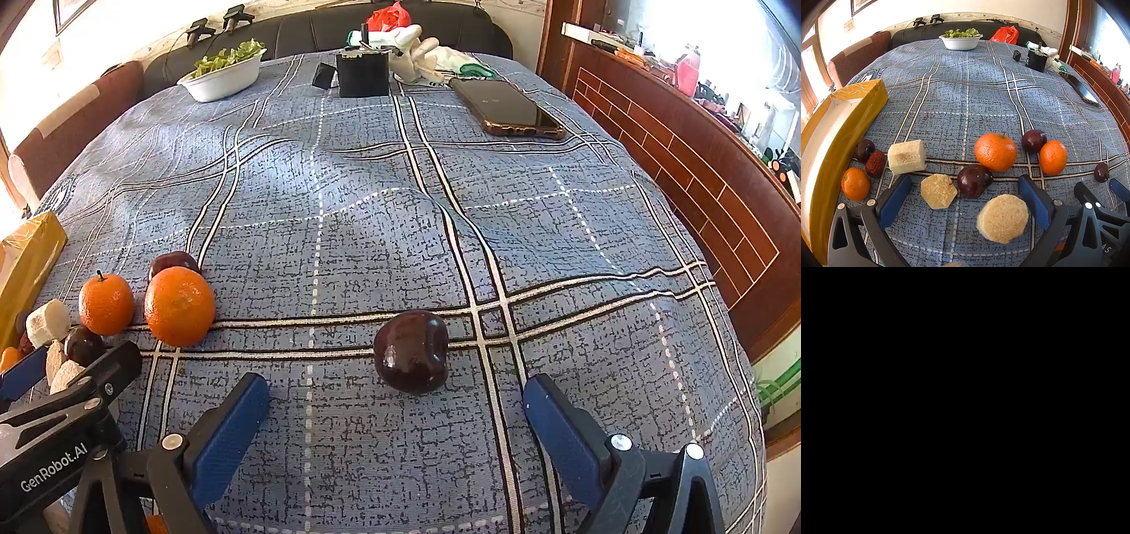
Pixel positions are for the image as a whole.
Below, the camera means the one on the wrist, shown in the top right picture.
the dark plum at (973, 180) grasp width	3 cm
